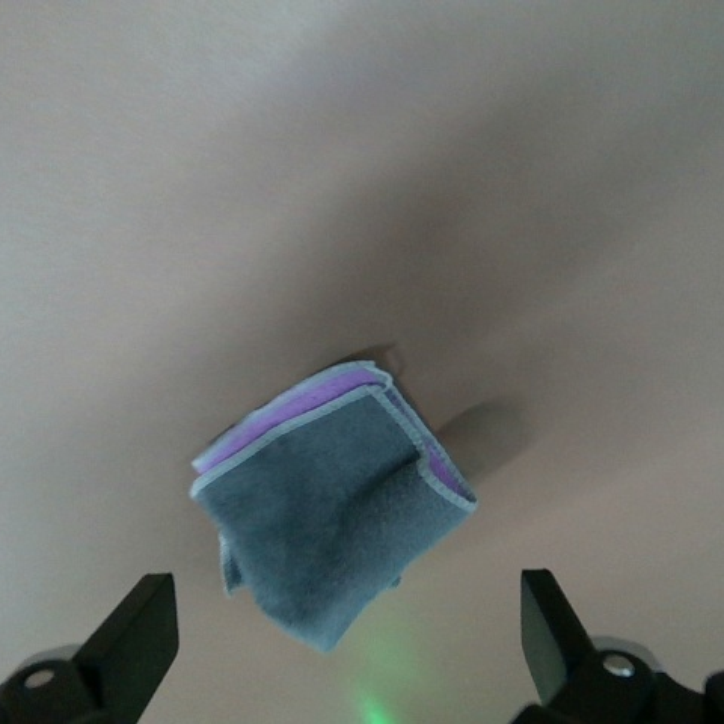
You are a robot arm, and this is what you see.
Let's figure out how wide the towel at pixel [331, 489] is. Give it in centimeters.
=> 11 centimeters
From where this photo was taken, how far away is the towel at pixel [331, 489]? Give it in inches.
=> 12 inches
